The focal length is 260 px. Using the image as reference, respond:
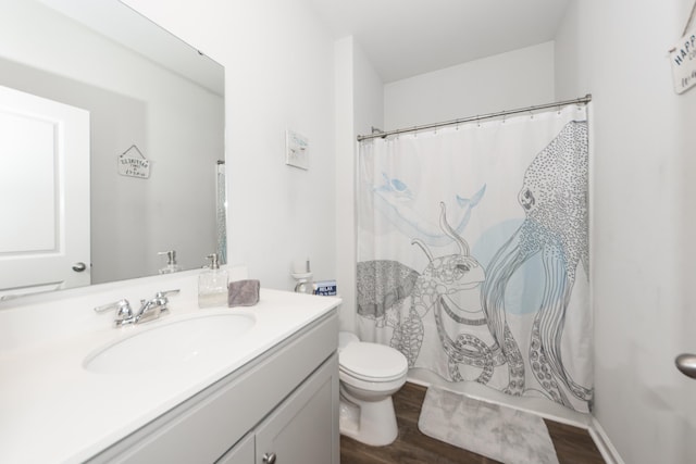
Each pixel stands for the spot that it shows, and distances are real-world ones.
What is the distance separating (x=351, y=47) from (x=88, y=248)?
2.02m

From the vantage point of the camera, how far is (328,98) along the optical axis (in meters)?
1.91

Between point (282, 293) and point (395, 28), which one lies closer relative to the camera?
point (282, 293)

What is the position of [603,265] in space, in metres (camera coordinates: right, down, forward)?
(1.28, 0.17, 1.31)

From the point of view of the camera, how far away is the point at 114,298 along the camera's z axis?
2.63 feet

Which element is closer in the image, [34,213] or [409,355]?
[34,213]

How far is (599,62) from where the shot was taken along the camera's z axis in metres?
1.30

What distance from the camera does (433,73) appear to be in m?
2.46

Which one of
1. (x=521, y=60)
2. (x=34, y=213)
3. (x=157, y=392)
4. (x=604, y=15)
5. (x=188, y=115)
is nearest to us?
(x=157, y=392)

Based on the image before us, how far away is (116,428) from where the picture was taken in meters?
0.37

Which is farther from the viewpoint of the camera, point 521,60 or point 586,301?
point 521,60

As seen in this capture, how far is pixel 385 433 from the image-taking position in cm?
134

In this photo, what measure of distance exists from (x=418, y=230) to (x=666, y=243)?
3.57ft

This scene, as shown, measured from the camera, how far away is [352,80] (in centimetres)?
196

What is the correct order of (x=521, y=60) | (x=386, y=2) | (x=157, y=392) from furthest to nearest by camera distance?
1. (x=521, y=60)
2. (x=386, y=2)
3. (x=157, y=392)

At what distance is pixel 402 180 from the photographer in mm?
1844

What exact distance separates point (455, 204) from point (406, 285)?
2.10 ft

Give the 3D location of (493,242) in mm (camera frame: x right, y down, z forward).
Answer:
(894, 67, 1606)

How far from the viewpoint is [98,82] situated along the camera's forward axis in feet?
2.59

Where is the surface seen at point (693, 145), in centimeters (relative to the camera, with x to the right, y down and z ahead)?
(102, -26, 77)

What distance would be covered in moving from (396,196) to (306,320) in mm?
1262

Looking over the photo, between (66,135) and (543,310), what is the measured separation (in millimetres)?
2178

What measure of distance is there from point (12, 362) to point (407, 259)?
5.64 ft
